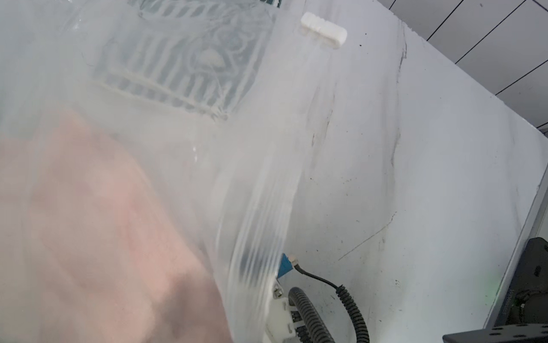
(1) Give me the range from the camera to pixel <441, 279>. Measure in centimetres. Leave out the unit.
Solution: 35.4
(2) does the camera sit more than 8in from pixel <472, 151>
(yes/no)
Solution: Yes
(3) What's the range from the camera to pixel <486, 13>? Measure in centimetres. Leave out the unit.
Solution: 46.2
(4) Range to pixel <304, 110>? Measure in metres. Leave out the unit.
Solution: 0.378
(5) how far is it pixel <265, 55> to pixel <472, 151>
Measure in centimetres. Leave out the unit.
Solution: 30.3
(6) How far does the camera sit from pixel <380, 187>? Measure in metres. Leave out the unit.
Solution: 0.371
